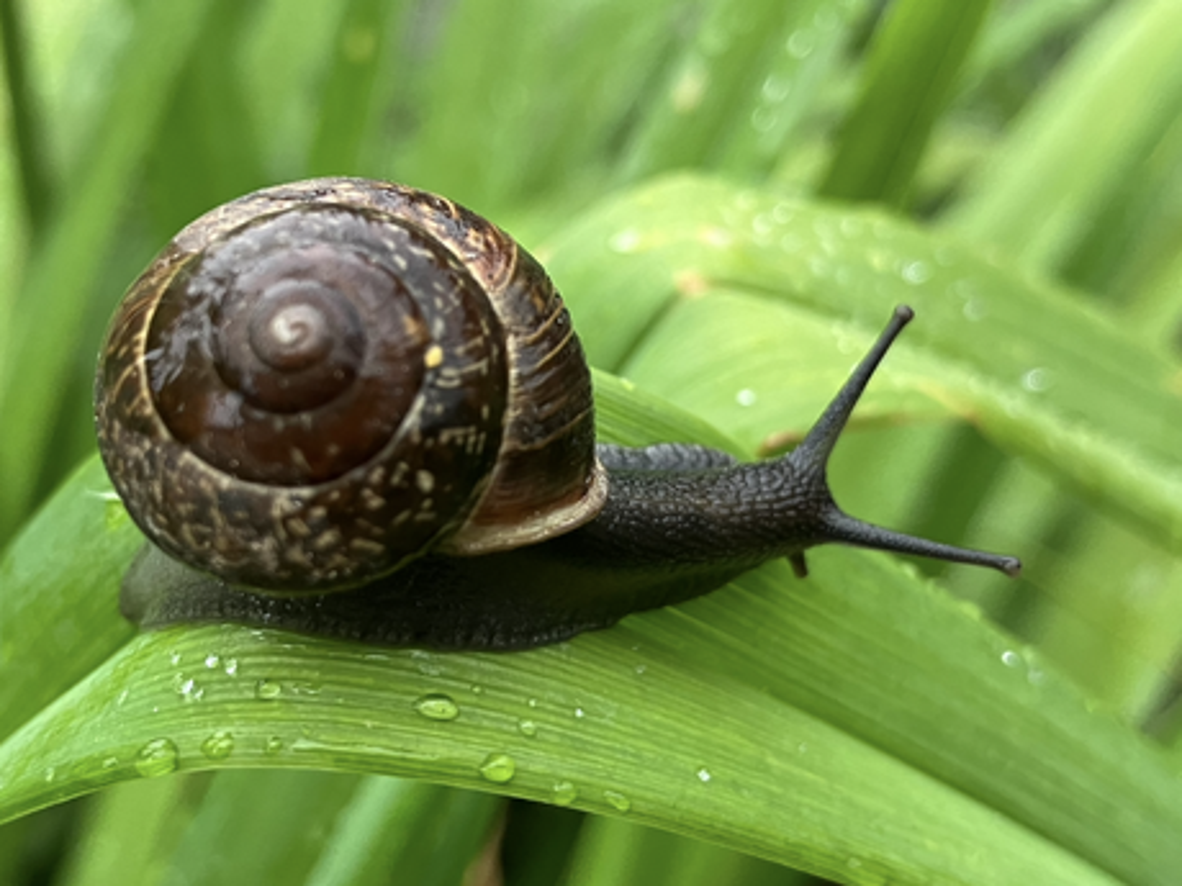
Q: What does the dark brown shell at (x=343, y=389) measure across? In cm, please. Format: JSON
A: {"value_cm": 2.1}
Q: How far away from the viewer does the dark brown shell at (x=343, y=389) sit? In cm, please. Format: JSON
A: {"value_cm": 5.1}
